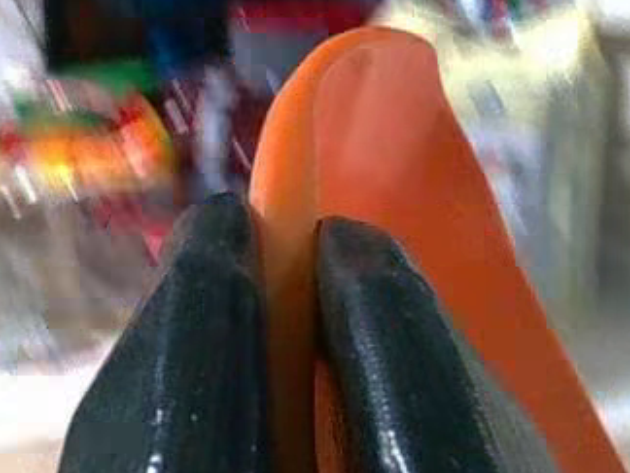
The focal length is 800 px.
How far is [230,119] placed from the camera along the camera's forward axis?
567mm

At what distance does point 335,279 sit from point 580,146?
1.662 ft

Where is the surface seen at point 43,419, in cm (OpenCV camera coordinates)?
(-15.2, 10.2, 43.5)

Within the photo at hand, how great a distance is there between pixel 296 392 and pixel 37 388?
1.395 ft

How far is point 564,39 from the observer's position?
1.678 ft

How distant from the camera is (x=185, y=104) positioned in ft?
1.923

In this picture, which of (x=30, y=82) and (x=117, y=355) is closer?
(x=117, y=355)

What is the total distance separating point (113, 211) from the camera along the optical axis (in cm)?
51.4

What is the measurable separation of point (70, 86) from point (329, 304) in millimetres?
565

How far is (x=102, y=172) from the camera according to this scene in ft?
1.671

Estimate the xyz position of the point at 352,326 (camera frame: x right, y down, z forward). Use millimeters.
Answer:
(3, 8, 73)

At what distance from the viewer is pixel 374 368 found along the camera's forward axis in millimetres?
68

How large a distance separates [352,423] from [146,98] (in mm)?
548

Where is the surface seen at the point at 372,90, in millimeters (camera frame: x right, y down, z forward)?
(11, -28, 153)

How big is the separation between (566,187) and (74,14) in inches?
16.04

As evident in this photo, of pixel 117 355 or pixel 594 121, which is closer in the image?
pixel 117 355

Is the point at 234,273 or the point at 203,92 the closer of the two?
the point at 234,273

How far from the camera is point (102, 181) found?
1.665ft

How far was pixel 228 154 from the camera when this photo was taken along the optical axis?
1.867 ft

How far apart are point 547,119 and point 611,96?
142mm

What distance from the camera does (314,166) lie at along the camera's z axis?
10.2 centimetres
